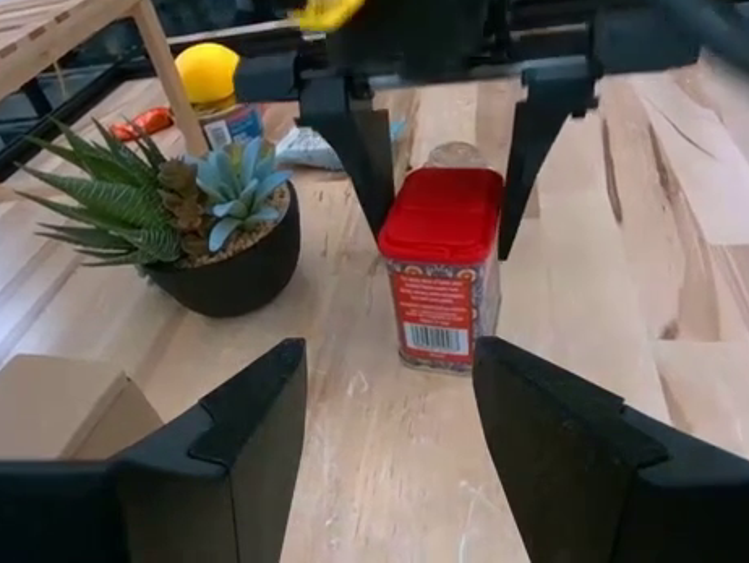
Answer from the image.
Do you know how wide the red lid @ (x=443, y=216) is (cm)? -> 4.7 cm.
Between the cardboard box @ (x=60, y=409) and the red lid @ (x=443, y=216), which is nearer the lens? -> The cardboard box.
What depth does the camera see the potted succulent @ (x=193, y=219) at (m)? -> 0.271 m.
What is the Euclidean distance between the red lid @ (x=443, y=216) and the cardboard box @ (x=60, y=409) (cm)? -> 16.4 cm.
